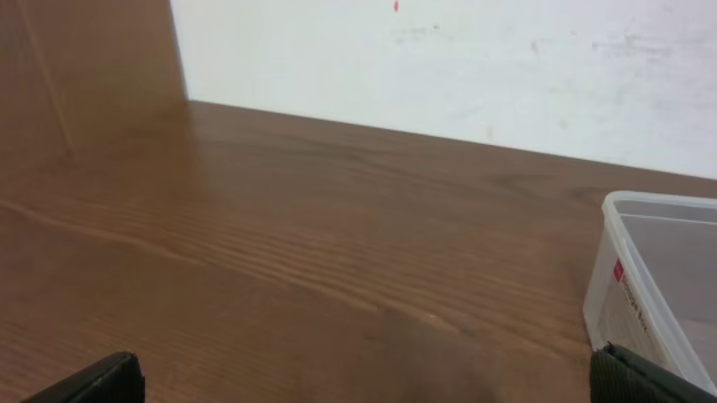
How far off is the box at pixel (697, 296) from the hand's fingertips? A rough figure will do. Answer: 345 millimeters.
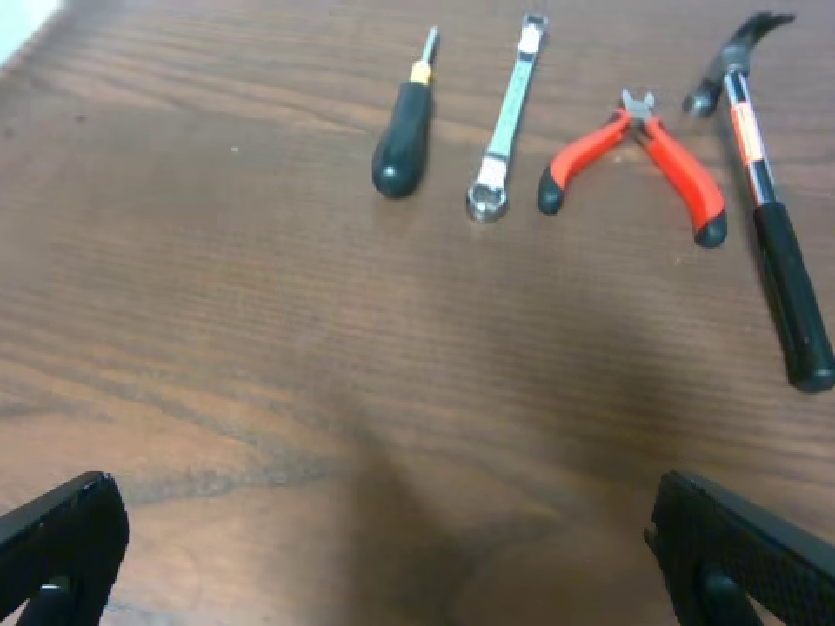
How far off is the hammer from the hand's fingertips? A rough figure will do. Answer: 198 millimeters.
